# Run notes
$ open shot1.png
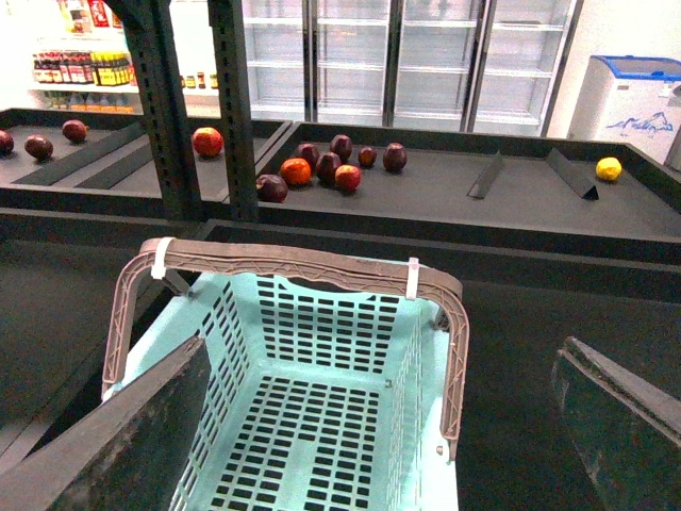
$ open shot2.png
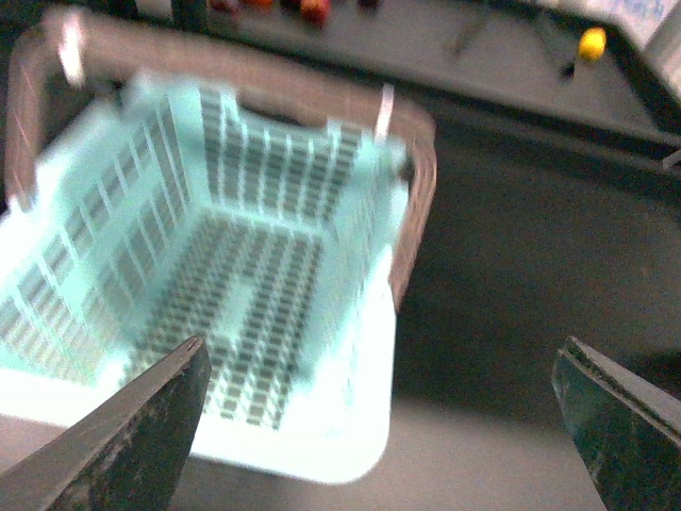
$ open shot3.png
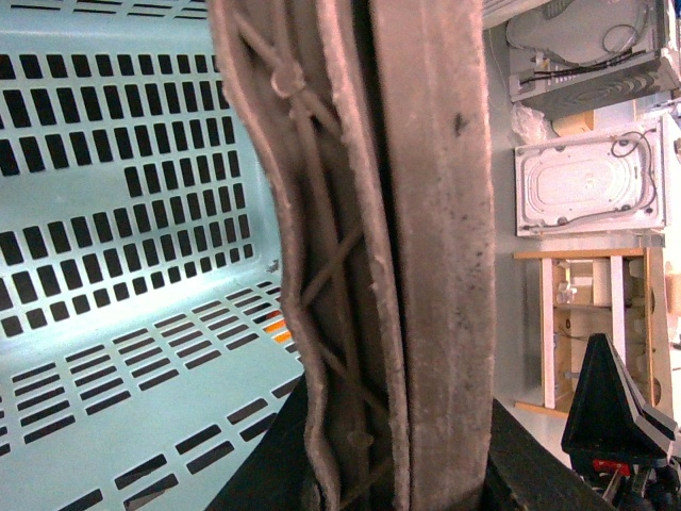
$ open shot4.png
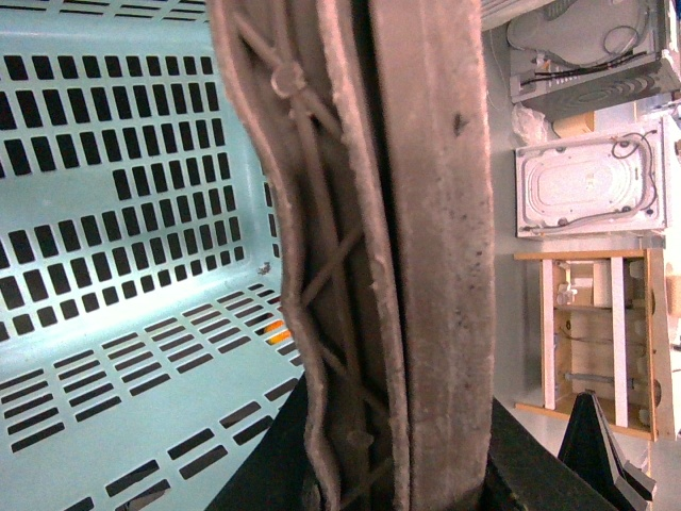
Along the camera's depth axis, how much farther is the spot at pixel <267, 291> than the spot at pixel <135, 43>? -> Around 6.2 cm deeper.
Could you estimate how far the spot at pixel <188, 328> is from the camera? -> 30.7 cm from the camera.
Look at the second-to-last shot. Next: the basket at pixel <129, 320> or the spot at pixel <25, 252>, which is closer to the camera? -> I'd say the spot at pixel <25, 252>.
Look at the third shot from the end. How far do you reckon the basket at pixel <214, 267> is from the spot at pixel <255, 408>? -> roughly 18.6 cm
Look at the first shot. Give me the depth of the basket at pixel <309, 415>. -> Approximately 55.7 cm.
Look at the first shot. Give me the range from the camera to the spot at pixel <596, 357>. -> Looks like 8.9 cm.
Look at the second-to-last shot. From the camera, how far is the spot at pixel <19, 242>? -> Depth: 26.9 cm.
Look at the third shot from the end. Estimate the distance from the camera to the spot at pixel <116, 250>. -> 41.6 cm.
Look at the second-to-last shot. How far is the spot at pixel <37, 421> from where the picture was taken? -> Estimated at 23.2 cm.
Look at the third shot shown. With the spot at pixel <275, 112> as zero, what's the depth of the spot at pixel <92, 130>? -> The gap is 20.4 cm.
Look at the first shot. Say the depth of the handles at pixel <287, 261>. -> Depth: 34.0 cm.
